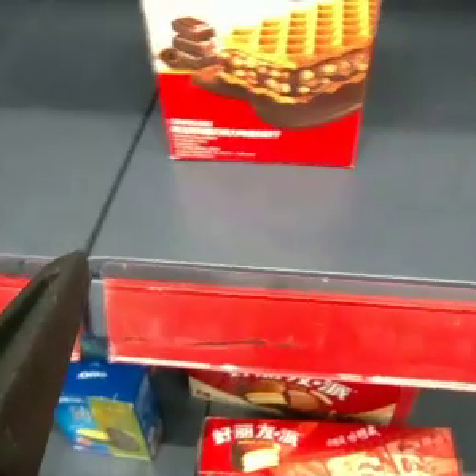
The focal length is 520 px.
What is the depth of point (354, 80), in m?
0.255
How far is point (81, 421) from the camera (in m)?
0.548
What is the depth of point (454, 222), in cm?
25.8
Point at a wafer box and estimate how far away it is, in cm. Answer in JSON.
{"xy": [261, 80], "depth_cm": 26.0}
